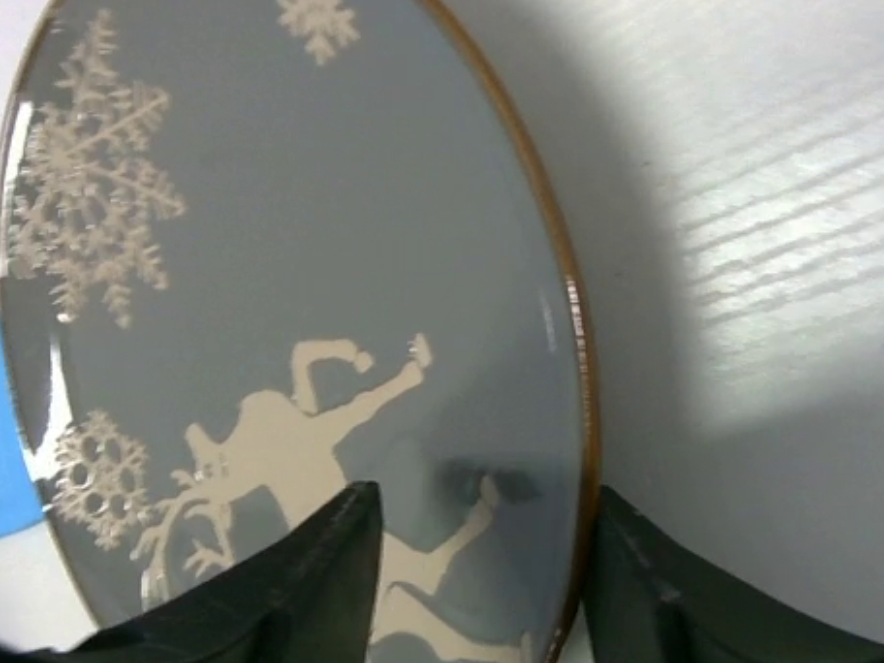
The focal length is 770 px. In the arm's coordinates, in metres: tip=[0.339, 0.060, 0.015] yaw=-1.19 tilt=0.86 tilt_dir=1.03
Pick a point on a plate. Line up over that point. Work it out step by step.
Plate: at (289, 223)
Where the gripper would land: (482, 497)
Error right in the image ≈ -0.052 m
Error up in the image ≈ 0.053 m
Image right, in the arm's axes = (cos(yaw), sin(yaw)) = (cos(-1.19), sin(-1.19)) = (0.372, -0.928)
Image up, in the arm's axes = (-sin(yaw), cos(yaw)) = (0.928, 0.372)
Move = error right · image right + error up · image up = -0.052 · (0.372, -0.928) + 0.053 · (0.928, 0.372) = (0.030, 0.068) m
Target = tip + move = (0.339, 0.060) + (0.030, 0.068) = (0.369, 0.128) m
Length of the move = √(0.030² + 0.068²) = 0.074 m
Lined up to begin with (within 0.02 m)? 0.074 ≥ 0.02, so no
